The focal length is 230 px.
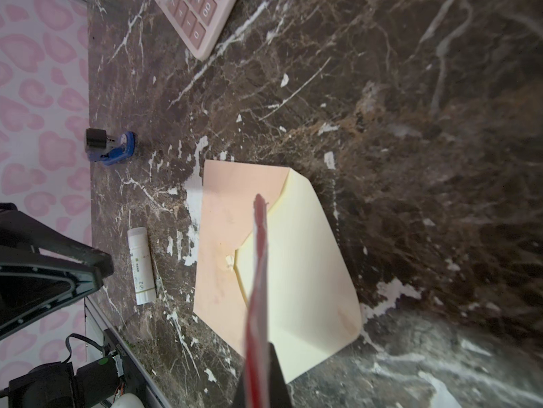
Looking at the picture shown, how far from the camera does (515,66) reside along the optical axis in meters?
0.099

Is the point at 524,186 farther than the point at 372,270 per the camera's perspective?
No

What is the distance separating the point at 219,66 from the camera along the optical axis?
0.218 meters

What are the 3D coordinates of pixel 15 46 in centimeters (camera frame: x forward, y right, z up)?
(48.8, -58.1, 33.3)

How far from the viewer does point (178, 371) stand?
0.288 meters

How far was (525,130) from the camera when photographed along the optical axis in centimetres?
9.8

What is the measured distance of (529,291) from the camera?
3.86 inches

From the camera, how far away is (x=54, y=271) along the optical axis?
0.424ft

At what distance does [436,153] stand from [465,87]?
0.029m

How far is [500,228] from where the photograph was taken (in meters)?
0.103

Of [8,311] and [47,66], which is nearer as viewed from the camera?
[8,311]

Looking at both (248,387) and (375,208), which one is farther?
(375,208)

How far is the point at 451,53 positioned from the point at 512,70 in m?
0.024

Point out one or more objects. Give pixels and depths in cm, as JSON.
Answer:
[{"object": "white glue stick", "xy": [141, 268], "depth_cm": 30.9}]

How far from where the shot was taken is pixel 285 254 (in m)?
0.171

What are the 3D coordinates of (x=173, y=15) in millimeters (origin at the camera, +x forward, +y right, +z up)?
(228, -100, 179)

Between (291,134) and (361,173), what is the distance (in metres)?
0.058

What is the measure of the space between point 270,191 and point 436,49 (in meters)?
0.119
